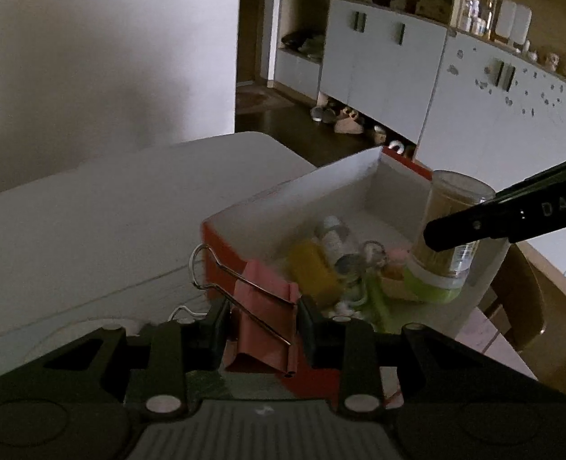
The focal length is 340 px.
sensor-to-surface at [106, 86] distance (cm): 100
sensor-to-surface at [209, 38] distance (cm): 113
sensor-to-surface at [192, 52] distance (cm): 112
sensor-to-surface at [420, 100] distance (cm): 189
